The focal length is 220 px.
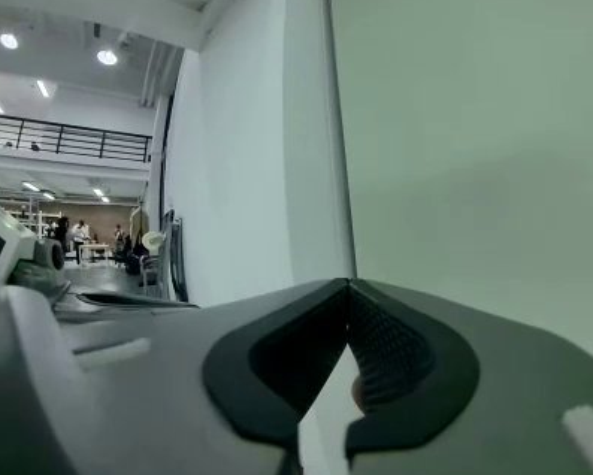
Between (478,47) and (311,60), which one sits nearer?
(478,47)

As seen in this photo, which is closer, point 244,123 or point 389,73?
point 389,73

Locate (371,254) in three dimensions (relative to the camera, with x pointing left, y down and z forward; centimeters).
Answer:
(-18.1, 4.7, 54.6)

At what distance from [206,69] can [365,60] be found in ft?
3.80

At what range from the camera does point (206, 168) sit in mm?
1053

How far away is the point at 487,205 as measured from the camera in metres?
0.31

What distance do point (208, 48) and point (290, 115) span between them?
51.63 inches

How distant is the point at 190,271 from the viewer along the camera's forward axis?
1412 millimetres

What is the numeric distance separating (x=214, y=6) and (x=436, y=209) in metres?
1.72

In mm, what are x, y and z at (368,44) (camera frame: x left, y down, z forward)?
(-176, -530, 451)

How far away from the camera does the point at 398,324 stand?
7.8 centimetres

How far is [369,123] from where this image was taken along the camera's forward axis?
1.618 feet

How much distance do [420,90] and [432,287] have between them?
0.44 m

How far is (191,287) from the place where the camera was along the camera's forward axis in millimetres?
1422

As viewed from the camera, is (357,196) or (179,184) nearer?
(357,196)

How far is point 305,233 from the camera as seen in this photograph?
52.4 centimetres

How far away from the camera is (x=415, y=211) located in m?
0.43

